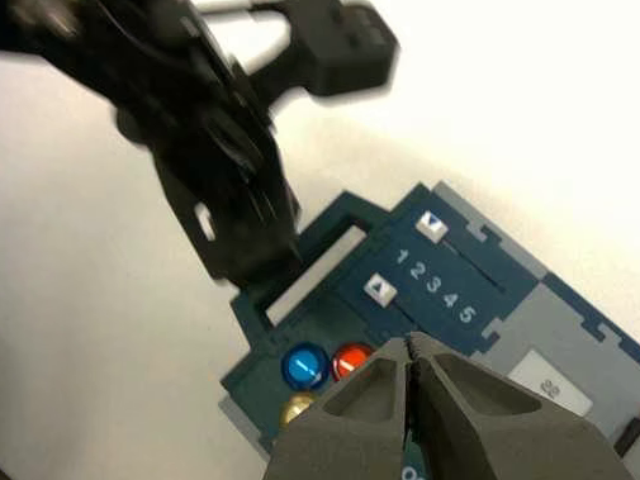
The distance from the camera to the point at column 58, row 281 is 528 mm.
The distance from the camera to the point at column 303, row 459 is 73 mm.
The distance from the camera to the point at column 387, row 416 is 87 mm.
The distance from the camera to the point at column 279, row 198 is 268 mm.
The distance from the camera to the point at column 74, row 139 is 579 mm.
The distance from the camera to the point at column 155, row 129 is 246 mm.
